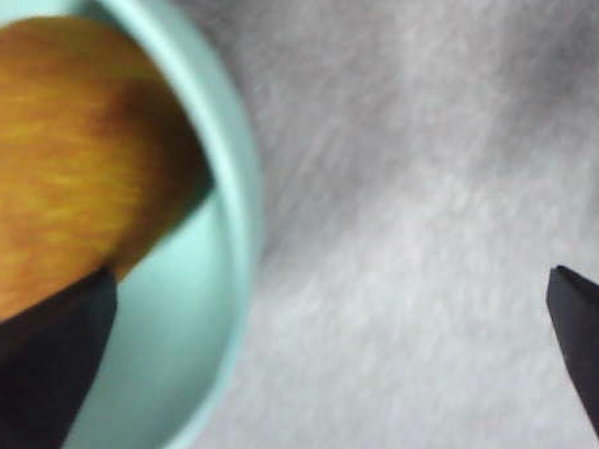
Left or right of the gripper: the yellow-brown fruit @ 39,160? Left.
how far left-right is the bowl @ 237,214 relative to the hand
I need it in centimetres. Left 1.6cm.
